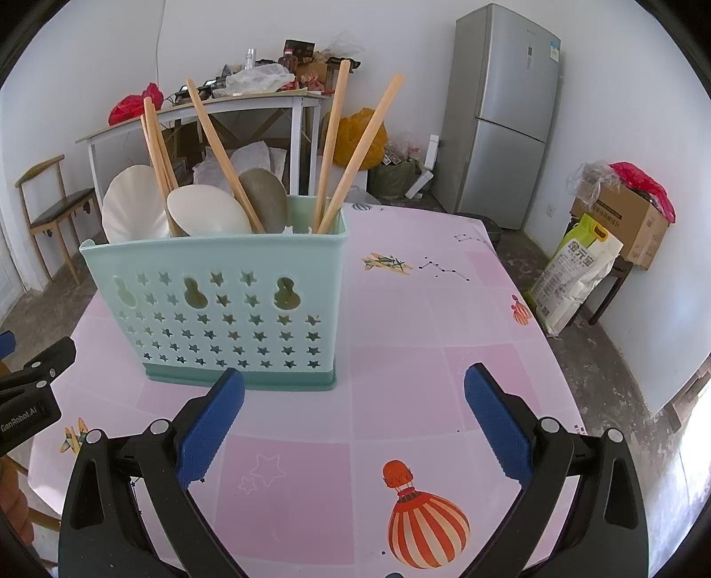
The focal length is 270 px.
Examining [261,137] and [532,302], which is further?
[261,137]

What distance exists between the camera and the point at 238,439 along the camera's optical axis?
0.577 feet

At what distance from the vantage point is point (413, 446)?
0.186 m

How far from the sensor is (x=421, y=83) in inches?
62.07

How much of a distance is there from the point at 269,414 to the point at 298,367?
48mm

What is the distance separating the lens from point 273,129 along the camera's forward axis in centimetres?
159.2

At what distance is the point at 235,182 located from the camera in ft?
0.499

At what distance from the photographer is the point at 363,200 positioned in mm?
1319

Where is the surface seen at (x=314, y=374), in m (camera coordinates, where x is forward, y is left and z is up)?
(0.211, 0.030, -0.064)

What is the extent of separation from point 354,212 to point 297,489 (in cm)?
46.0

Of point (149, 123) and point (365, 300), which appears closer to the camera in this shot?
point (149, 123)

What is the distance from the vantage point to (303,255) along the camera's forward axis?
140mm

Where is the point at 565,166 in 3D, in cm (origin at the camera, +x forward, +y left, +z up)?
(124.6, -140.9, 84.3)

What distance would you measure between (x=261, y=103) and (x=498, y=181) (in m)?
1.514

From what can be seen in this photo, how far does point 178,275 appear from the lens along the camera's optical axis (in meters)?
0.138

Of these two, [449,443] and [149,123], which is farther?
[449,443]

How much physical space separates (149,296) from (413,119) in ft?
7.185

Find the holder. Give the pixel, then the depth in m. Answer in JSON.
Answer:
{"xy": [222, 307], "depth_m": 0.156}
